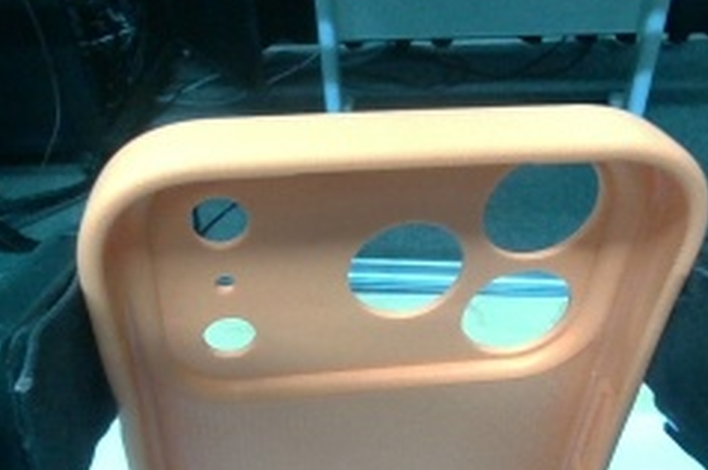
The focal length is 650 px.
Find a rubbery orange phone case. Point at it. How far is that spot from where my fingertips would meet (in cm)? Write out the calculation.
Where the fingertips would meet: pixel (364, 267), depth ≈ 11.2 cm
Rubbery orange phone case: pixel (355, 444), depth ≈ 9.6 cm
Forward = object depth - fingertip depth = 9.6 - 11.2 = -1.6 cm
Right of the fingertips ≈ -0.3 cm
Down from the fingertips ≈ 2.5 cm
Straight-line distance = sqrt(forward^2 + right^2 + down^2) = sqrt((-1.6)^2 + (-0.3)^2 + 2.5^2) = 3.0 cm
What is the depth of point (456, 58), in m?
1.932
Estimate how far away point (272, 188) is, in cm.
7.8
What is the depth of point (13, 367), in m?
0.065
